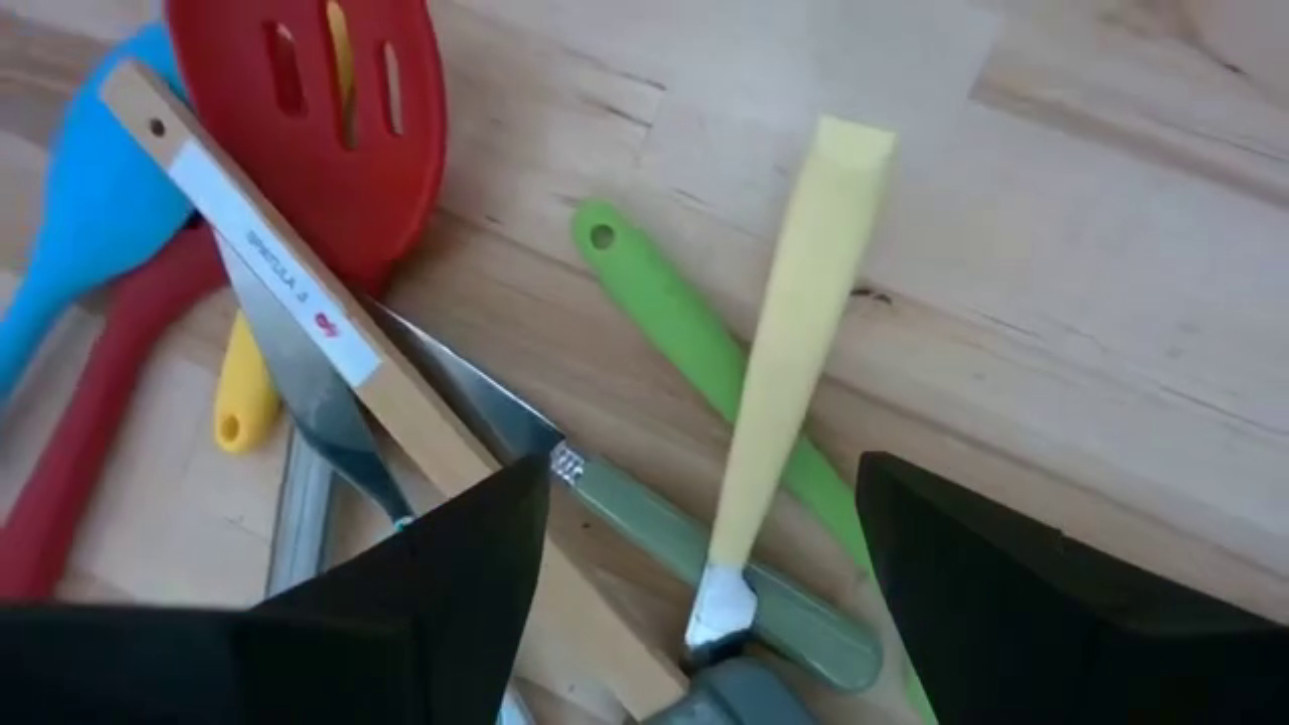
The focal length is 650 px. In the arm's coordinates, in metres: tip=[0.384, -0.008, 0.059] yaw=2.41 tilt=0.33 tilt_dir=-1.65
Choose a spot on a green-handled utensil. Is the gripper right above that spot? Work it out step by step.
Green-handled utensil: pixel (675, 333)
Going straight down, the gripper lands at: (730, 420)
Gap right in the image: about -0.016 m
Gap up in the image: about 0.021 m
Image right, in the arm's axes = (cos(yaw), sin(yaw)) = (cos(2.41), sin(2.41)) = (-0.744, 0.668)
Image up, in the arm's axes = (-sin(yaw), cos(yaw)) = (-0.668, -0.744)
Move = gap right * image right + gap up * image up = -0.016 * (-0.744, 0.668) + 0.021 * (-0.668, -0.744) = (-0.002, -0.026) m
New position = tip + move = (0.384, -0.008) + (-0.002, -0.026) = (0.382, -0.034) m
Distance to move = sqrt((-0.002)^2 + (-0.026)^2) = 0.026 m
Lined up (within 0.02 m)? 0.026 >= 0.02, so no
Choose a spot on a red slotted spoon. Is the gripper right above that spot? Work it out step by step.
Red slotted spoon: pixel (333, 121)
Going straight down, the gripper lands at: (730, 420)
Gap right in the image: about -0.106 m
Gap up in the image: about 0.076 m
Image right, in the arm's axes = (cos(yaw), sin(yaw)) = (cos(2.41), sin(2.41)) = (-0.744, 0.668)
Image up, in the arm's axes = (-sin(yaw), cos(yaw)) = (-0.668, -0.744)
Move = gap right * image right + gap up * image up = -0.106 * (-0.744, 0.668) + 0.076 * (-0.668, -0.744) = (0.028, -0.127) m
New position = tip + move = (0.384, -0.008) + (0.028, -0.127) = (0.412, -0.135) m
Distance to move = sqrt(0.028^2 + (-0.127)^2) = 0.130 m
Lined up (within 0.02 m)? 0.130 >= 0.02, so no
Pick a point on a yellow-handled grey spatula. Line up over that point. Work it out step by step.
Yellow-handled grey spatula: pixel (796, 343)
Going straight down, the gripper lands at: (730, 420)
Gap right in the image: about 0.015 m
Gap up in the image: about 0.019 m
Image right, in the arm's axes = (cos(yaw), sin(yaw)) = (cos(2.41), sin(2.41)) = (-0.744, 0.668)
Image up, in the arm's axes = (-sin(yaw), cos(yaw)) = (-0.668, -0.744)
Move = gap right * image right + gap up * image up = 0.015 * (-0.744, 0.668) + 0.019 * (-0.668, -0.744) = (-0.024, -0.004) m
New position = tip + move = (0.384, -0.008) + (-0.024, -0.004) = (0.360, -0.012) m
Distance to move = sqrt((-0.024)^2 + (-0.004)^2) = 0.024 m
Already lined up (within 0.02 m)? 0.024 >= 0.02, so no
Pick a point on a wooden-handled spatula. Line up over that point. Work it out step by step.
Wooden-handled spatula: pixel (305, 303)
Going straight down, the gripper lands at: (730, 420)
Gap right in the image: about -0.108 m
Gap up in the image: about 0.028 m
Image right, in the arm's axes = (cos(yaw), sin(yaw)) = (cos(2.41), sin(2.41)) = (-0.744, 0.668)
Image up, in the arm's axes = (-sin(yaw), cos(yaw)) = (-0.668, -0.744)
Move = gap right * image right + gap up * image up = -0.108 * (-0.744, 0.668) + 0.028 * (-0.668, -0.744) = (0.062, -0.093) m
New position = tip + move = (0.384, -0.008) + (0.062, -0.093) = (0.446, -0.101) m
Distance to move = sqrt(0.062^2 + (-0.093)^2) = 0.112 m
Already lined up (within 0.02 m)? 0.112 >= 0.02, so no
